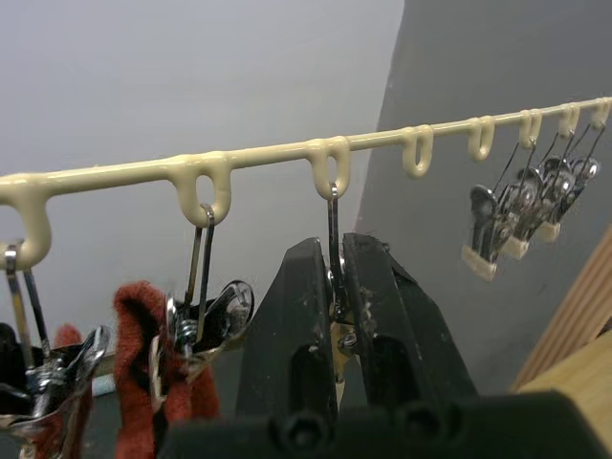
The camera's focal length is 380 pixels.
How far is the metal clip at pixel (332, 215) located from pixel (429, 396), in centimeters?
Approximately 7.4 cm.

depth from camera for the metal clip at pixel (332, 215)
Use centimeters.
Somewhere near 12.4 cm.

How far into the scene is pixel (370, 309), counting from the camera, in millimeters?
I'd estimate 71 mm.

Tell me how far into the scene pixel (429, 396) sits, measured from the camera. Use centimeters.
Its depth is about 5.7 cm.

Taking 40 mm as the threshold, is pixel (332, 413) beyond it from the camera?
yep

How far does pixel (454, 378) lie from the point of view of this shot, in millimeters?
I'd estimate 61 mm.

